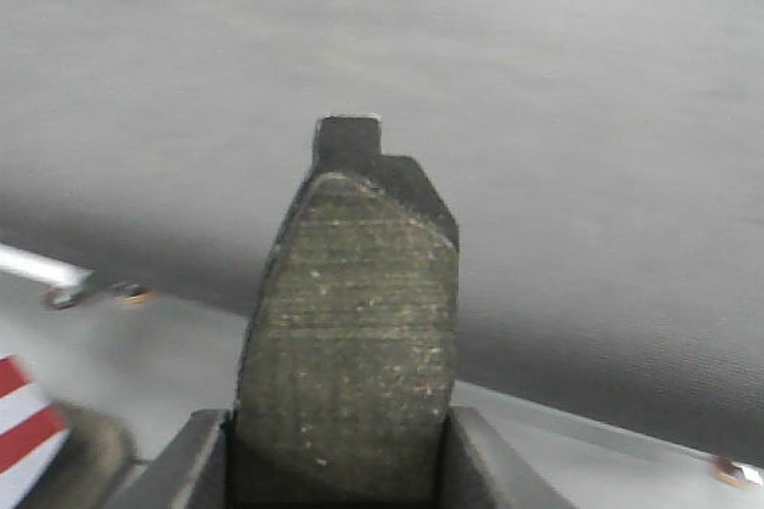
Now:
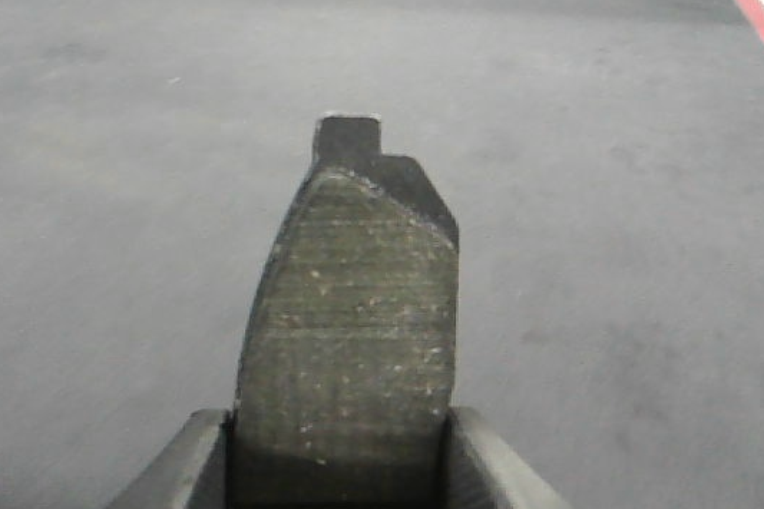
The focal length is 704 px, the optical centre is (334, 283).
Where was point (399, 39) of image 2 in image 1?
[634, 0]
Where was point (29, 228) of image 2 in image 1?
[337, 107]
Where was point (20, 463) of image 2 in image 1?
hidden
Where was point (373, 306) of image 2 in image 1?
moved
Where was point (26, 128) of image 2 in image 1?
[324, 40]
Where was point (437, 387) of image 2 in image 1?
moved
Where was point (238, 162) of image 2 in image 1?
[496, 79]
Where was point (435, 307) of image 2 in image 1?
moved
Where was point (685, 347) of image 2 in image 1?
out of view
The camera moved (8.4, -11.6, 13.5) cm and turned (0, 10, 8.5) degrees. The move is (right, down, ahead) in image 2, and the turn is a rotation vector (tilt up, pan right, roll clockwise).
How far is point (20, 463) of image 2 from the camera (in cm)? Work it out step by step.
Match in image 1: hidden, so can't triangulate
Depth by eye ≈ 36.8 cm
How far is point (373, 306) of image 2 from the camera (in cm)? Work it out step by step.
Match in image 1: it moved, so can't triangulate
Depth by eye ≈ 11.8 cm
